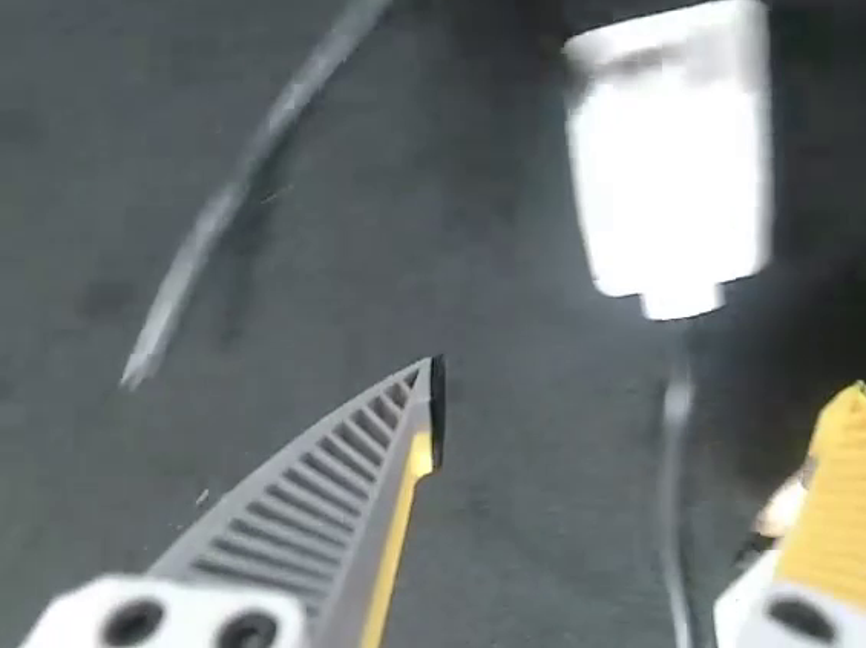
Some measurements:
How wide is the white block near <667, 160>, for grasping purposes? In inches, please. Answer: 1.6in
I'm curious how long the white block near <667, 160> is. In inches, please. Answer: 2.5in
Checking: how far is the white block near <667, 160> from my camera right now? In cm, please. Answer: 14.1cm
